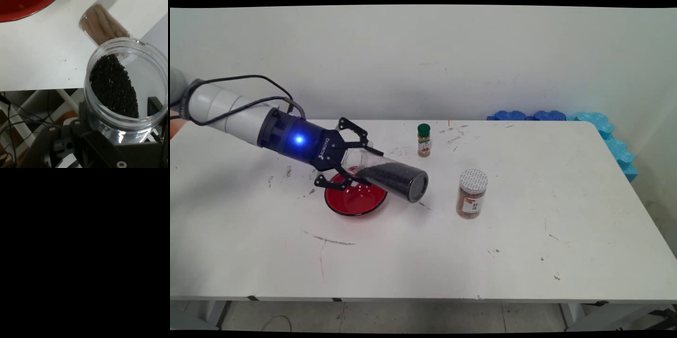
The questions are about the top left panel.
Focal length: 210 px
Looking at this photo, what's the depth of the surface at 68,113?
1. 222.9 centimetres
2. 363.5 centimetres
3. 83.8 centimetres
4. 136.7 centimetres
4.

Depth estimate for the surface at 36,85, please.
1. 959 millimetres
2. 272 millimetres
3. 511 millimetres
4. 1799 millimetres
3.

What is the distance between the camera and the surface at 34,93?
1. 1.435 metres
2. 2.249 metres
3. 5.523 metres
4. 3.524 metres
1.

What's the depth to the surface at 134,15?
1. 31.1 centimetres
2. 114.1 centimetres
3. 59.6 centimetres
3.

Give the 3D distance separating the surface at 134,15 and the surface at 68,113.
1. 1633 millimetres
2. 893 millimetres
2.

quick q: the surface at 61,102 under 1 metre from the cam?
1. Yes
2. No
2.

